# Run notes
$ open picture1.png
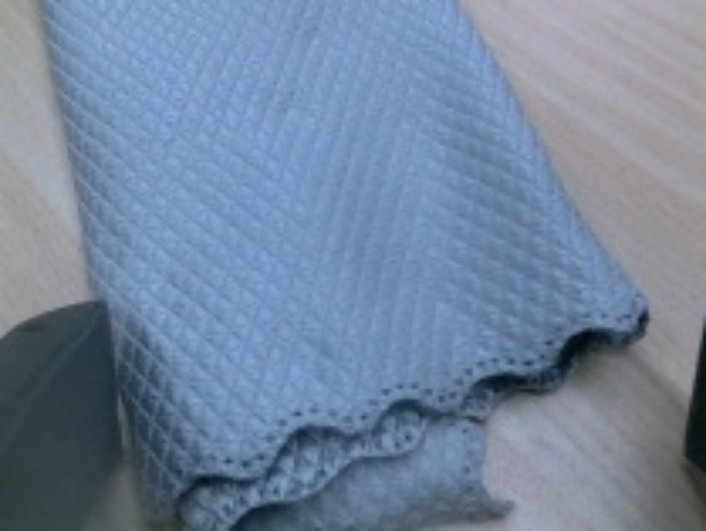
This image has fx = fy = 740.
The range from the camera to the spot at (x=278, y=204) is 110 mm.
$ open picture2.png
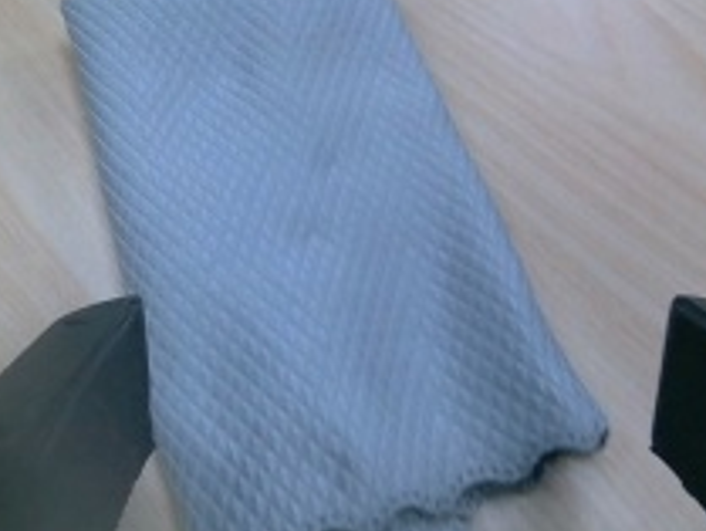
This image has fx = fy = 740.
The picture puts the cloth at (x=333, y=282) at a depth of 134 mm.
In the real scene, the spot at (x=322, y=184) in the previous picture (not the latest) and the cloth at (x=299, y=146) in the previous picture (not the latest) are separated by 8 mm, point to point.
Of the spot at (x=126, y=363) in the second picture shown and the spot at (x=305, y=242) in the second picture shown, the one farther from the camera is the spot at (x=305, y=242) in the second picture shown.
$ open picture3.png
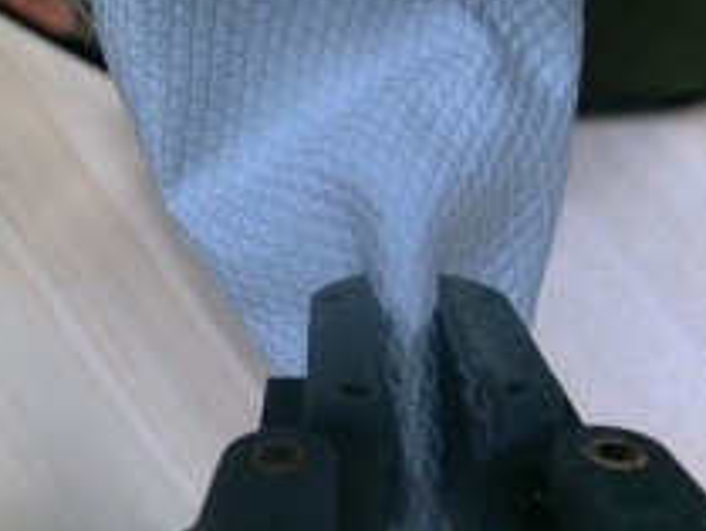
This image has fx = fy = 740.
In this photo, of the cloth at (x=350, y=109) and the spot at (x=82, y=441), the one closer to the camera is the cloth at (x=350, y=109).
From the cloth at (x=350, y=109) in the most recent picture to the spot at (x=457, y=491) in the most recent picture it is 55 mm.
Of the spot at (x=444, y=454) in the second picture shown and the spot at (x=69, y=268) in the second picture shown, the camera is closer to the spot at (x=444, y=454) in the second picture shown.
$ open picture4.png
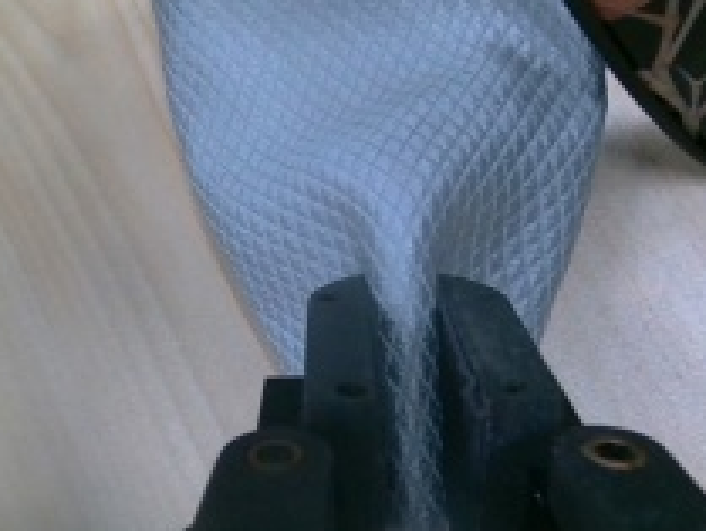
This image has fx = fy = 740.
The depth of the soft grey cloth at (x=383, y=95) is 102 mm.
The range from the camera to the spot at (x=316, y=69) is 110 mm.
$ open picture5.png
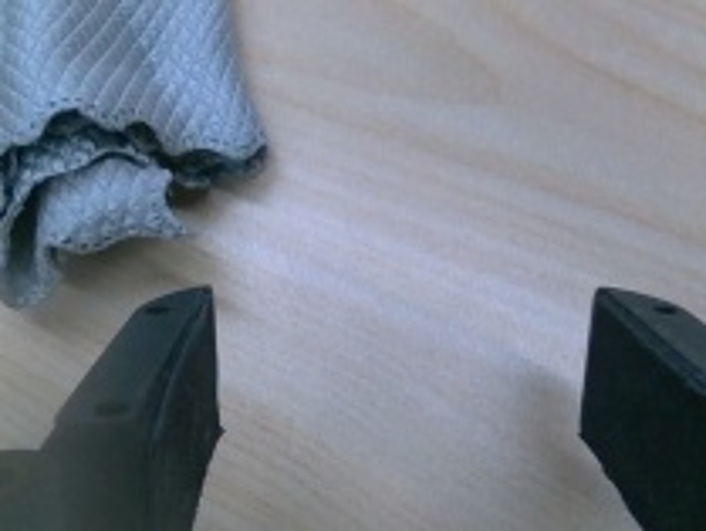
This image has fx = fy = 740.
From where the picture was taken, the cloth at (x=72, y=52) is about 118 mm away.
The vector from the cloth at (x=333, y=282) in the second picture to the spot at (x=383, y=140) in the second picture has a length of 35 mm.
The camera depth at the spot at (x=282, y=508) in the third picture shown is 60 mm.
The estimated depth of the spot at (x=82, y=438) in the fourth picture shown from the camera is 140 mm.
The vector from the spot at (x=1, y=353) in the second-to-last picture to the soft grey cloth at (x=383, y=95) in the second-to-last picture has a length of 97 mm.
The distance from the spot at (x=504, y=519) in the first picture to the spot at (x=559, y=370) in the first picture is 22 mm.
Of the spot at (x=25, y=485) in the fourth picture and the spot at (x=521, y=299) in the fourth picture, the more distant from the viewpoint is the spot at (x=25, y=485) in the fourth picture.
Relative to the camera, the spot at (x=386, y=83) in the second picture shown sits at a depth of 160 mm.
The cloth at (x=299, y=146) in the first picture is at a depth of 116 mm.
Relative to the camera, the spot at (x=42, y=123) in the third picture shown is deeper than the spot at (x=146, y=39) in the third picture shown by 75 mm.
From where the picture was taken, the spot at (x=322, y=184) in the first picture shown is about 113 mm away.
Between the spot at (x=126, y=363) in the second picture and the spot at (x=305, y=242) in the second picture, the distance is 56 mm.
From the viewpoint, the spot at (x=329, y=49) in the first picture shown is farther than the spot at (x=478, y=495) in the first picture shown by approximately 34 mm.
